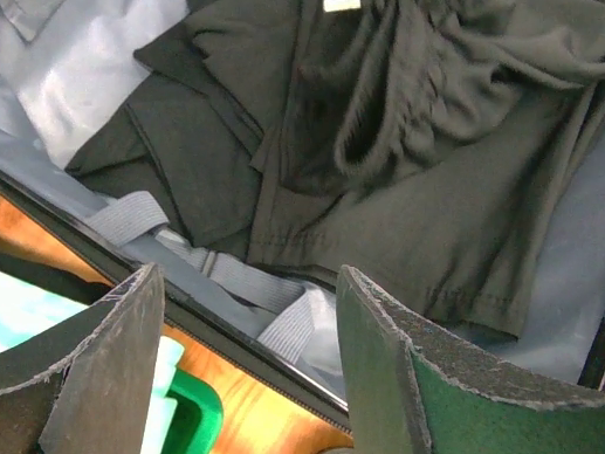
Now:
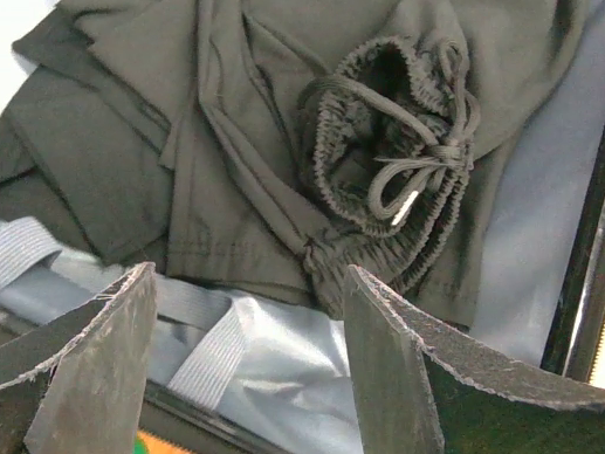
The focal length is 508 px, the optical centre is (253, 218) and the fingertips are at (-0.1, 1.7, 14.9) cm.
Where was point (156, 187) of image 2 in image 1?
[245, 185]
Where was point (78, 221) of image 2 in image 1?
[176, 206]
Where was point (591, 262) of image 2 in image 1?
out of view
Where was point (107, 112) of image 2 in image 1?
[211, 117]
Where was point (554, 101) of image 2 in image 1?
out of view
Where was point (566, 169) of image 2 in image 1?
out of view
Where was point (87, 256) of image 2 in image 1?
[177, 238]
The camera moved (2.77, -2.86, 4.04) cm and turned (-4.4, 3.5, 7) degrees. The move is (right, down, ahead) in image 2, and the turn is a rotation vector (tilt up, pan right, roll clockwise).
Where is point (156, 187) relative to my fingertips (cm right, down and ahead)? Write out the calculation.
In image 1: (245, 185)
Lens distortion: small
Without the rotation = (245, 185) rotated by (4.4, -3.5, -7) degrees = (207, 149)
Disparity in x = 207 - 156 = 51 px
Pixels from centre = 207 - 253 = -46 px
Depth = (focal length · move right - pixels from centre · move ahead) / disparity = (508 · 2.77 - (-46) · 4.04) / 51 = (1407.16 - (-185.84)) / 51 = 1593 / 51 = 31.2 cm
Right of the camera = (x - centre x) · depth / focal length = (156 - 253) · 31.2 / 508 = -6.0 cm
Down from the camera = (y - centre y) · depth / focal length = (187 - 218) · 31.2 / 508 = -1.9 cm
Offset = (right, down, depth) - fingertips = (-6.0, -1.9, 31.2) - (-0.1, 1.7, 14.9) = (-5.9, -3.6, 16.3) cm
Between the fingers? no
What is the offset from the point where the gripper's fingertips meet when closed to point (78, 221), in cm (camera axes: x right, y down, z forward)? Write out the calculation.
In image 1: (176, 206)
Lens distortion: small
Without the rotation = (176, 206) rotated by (4.4, -3.5, -7) degrees = (140, 178)
Disparity in x = 140 - 78 = 62 px
Pixels from centre = 140 - 253 = -113 px
Depth = (focal length · move right - pixels from centre · move ahead) / disparity = (508 · 2.77 - (-113) · 4.04) / 62 = (1407.16 - (-456.52)) / 62 = 1863.68 / 62 = 30.1 cm
Right of the camera = (x - centre x) · depth / focal length = (78 - 253) · 30.1 / 508 = -10.4 cm
Down from the camera = (y - centre y) · depth / focal length = (221 - 218) · 30.1 / 508 = 0.2 cm
Offset = (right, down, depth) - fingertips = (-10.4, 0.2, 30.1) - (-0.1, 1.7, 14.9) = (-10.3, -1.5, 15.2) cm
Between the fingers? no
